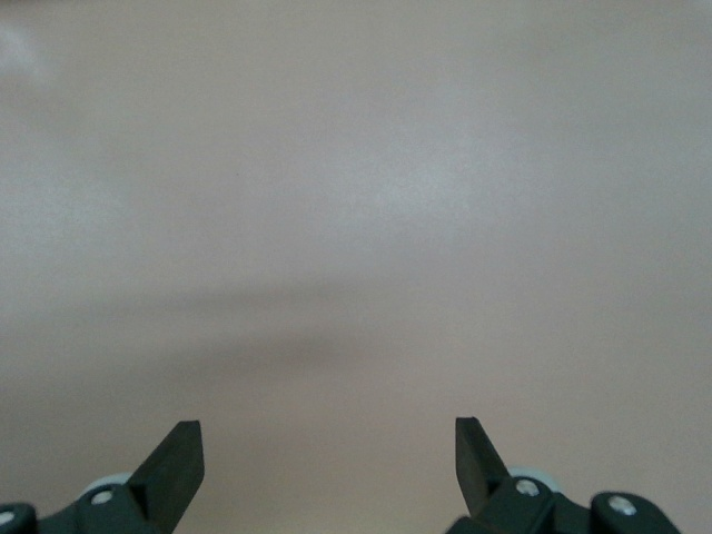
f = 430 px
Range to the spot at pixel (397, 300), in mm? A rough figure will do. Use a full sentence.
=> From where the picture was taken, the spot at pixel (397, 300) is about 649 millimeters away.
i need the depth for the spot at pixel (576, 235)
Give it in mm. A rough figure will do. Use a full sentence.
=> From the lens, the spot at pixel (576, 235) is about 642 millimeters away.
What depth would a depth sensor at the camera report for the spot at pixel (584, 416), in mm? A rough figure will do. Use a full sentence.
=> Along the camera's viewing axis, the spot at pixel (584, 416) is 670 millimeters out.
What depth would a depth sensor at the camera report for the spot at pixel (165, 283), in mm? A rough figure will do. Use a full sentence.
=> The spot at pixel (165, 283) sits 642 millimeters from the camera.
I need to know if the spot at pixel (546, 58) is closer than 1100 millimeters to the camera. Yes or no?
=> Yes.
